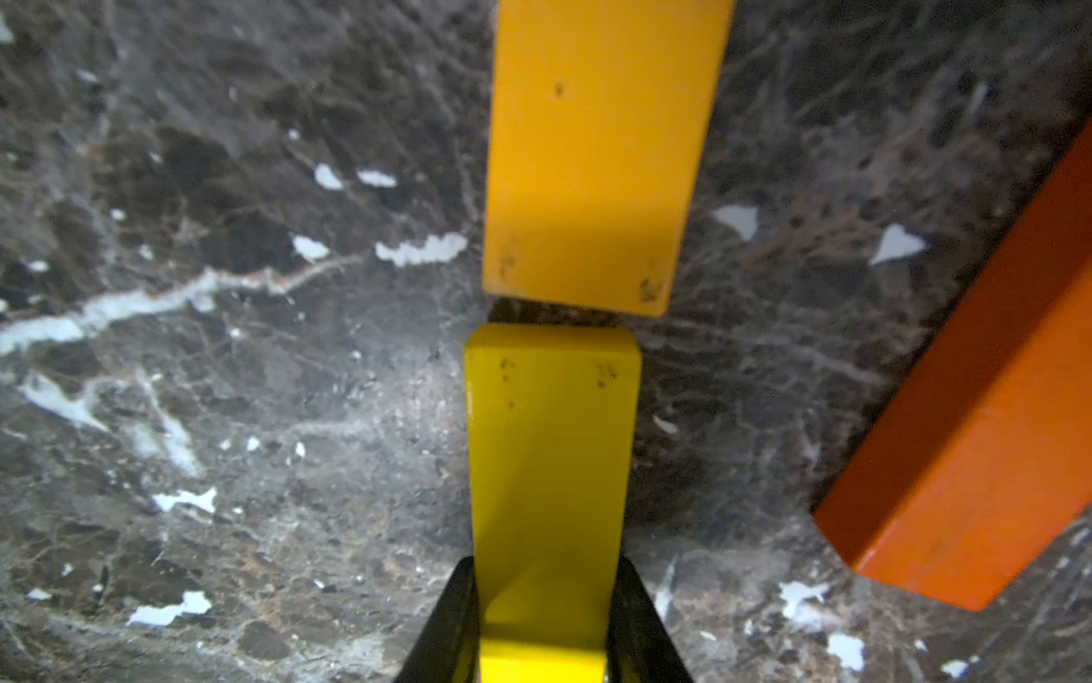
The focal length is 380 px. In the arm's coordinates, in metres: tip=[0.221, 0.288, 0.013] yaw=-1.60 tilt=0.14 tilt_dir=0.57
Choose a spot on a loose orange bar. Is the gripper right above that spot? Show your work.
Loose orange bar: pixel (968, 414)
Going straight down, the gripper lands at: (543, 568)
Offset right in the picture ≈ 0.071 m
Offset up in the picture ≈ 0.050 m
Picture right, in the arm's axes = (cos(yaw), sin(yaw)) = (cos(-1.60), sin(-1.60)) = (-0.029, -1.000)
Picture up, in the arm's axes = (-sin(yaw), cos(yaw)) = (1.000, -0.029)
Move = offset right · picture right + offset up · picture up = 0.071 · (-0.029, -1.000) + 0.050 · (1.000, -0.029) = (0.048, -0.072) m
Goal = tip + move = (0.221, 0.288) + (0.048, -0.072) = (0.269, 0.216) m
Distance to move = √(0.048² + (-0.072)²) = 0.087 m
Lined up (within 0.02 m)? 0.087 ≥ 0.02, so no
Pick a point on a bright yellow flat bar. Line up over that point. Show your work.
Bright yellow flat bar: pixel (549, 461)
Going straight down, the gripper lands at: (543, 568)
Offset right in the picture ≈ 0.001 m
Offset up in the picture ≈ 0.039 m
Picture right, in the arm's axes = (cos(yaw), sin(yaw)) = (cos(-1.60), sin(-1.60)) = (-0.029, -1.000)
Picture up, in the arm's axes = (-sin(yaw), cos(yaw)) = (1.000, -0.029)
Move = offset right · picture right + offset up · picture up = 0.001 · (-0.029, -1.000) + 0.039 · (1.000, -0.029) = (0.039, -0.002) m
Goal = tip + move = (0.221, 0.288) + (0.039, -0.002) = (0.260, 0.286) m
Distance to move = √(0.039² + (-0.002)²) = 0.039 m
Already lined up (within 0.02 m)? 0.039 ≥ 0.02, so no
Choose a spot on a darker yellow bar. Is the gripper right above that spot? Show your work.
Darker yellow bar: pixel (596, 148)
Going straight down, the gripper lands at: (543, 568)
Offset right in the picture ≈ 0.006 m
Offset up in the picture ≈ 0.086 m
Picture right, in the arm's axes = (cos(yaw), sin(yaw)) = (cos(-1.60), sin(-1.60)) = (-0.029, -1.000)
Picture up, in the arm's axes = (-sin(yaw), cos(yaw)) = (1.000, -0.029)
Move = offset right · picture right + offset up · picture up = 0.006 · (-0.029, -1.000) + 0.086 · (1.000, -0.029) = (0.086, -0.008) m
Goal = tip + move = (0.221, 0.288) + (0.086, -0.008) = (0.307, 0.280) m
Distance to move = √(0.086² + (-0.008)²) = 0.086 m
Lined up (within 0.02 m)? 0.086 ≥ 0.02, so no
